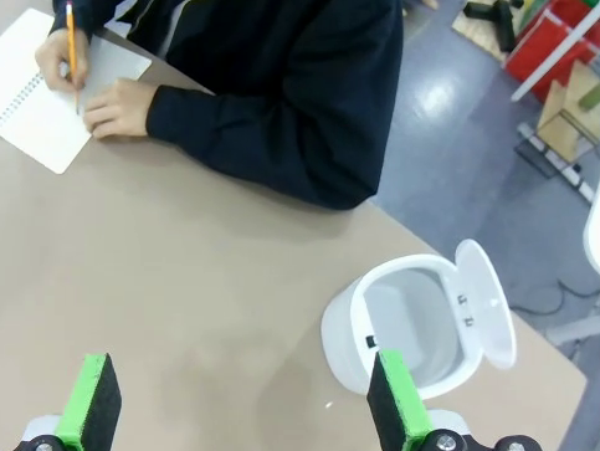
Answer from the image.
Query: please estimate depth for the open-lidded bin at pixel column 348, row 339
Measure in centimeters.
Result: 40.8 cm.
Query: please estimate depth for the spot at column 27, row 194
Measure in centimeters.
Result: 51.1 cm.
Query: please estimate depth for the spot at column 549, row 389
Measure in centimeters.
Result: 54.0 cm.
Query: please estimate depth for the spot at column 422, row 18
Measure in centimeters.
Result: 193.2 cm.
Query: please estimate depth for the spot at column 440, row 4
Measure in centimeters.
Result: 199.6 cm.
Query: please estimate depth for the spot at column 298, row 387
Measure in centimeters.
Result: 49.4 cm.
